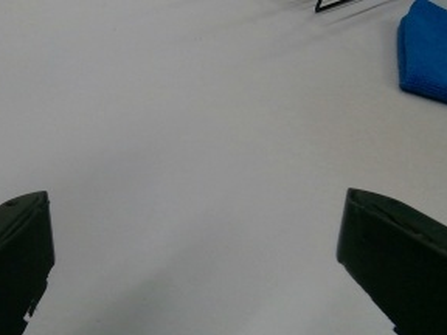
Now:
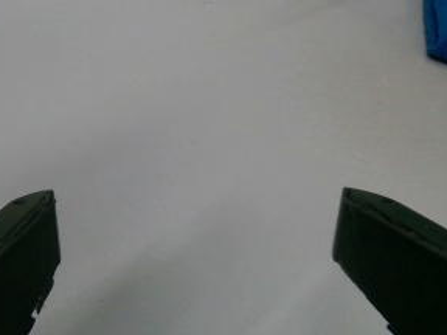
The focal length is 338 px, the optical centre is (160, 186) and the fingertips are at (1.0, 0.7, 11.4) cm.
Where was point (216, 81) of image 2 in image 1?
[206, 108]
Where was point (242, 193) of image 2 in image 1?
[229, 211]
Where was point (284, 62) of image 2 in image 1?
[269, 93]
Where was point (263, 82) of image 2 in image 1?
[249, 111]
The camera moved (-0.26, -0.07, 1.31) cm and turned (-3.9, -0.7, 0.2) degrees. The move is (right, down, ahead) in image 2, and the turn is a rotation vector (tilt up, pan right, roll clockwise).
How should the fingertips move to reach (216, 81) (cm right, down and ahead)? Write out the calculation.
Match in image 1: (206, 108)
Lens distortion: small
Corrected for the turn = (206, 108) rotated by (3.9, 0.7, -0.2) degrees = (211, 83)
Disparity in x = 211 - 216 = -5 px, too small to triangulate
Depth by eye: about 22.3 cm
Right of the camera = (x - centre x) * depth / focal length = (216 - 160) * 22.3 / 338 = 3.7 cm
Down from the camera = (y - centre y) * depth / focal length = (81 - 186) * 22.3 / 338 = -6.9 cm
Offset = (right, down, depth) - fingertips = (3.7, -6.9, 22.3) - (1.0, 0.7, 11.4) = (2.7, -7.6, 10.9) cm
Would the fingertips close on that exact spot? no
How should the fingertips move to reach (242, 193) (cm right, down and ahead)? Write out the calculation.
Match in image 1: (229, 211)
Lens distortion: small
Corrected for the turn = (229, 211) rotated by (3.9, 0.7, -0.2) degrees = (233, 188)
Disparity in x = 233 - 242 = -9 px, too small to triangulate
Depth by eye: about 17.0 cm
Right of the camera = (x - centre x) * depth / focal length = (242 - 160) * 17.0 / 338 = 4.1 cm
Down from the camera = (y - centre y) * depth / focal length = (193 - 186) * 17.0 / 338 = 0.4 cm
Offset = (right, down, depth) - fingertips = (4.1, 0.4, 17.0) - (1.0, 0.7, 11.4) = (3.1, -0.3, 5.6) cm
Would the fingertips close on that exact spot? no
